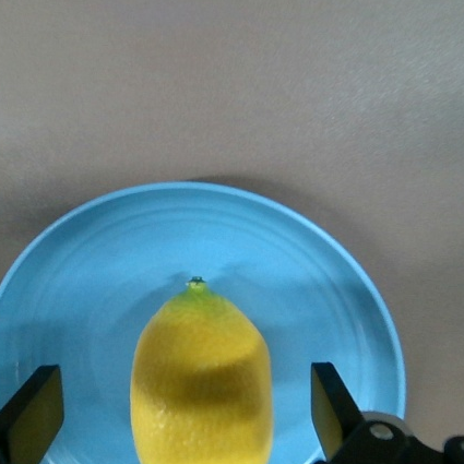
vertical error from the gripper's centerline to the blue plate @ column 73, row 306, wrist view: up 0.9cm
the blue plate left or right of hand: left
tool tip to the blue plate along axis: 4.9cm
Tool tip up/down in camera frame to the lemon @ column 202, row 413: down
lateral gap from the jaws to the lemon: right 0.6cm
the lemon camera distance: 15.8cm
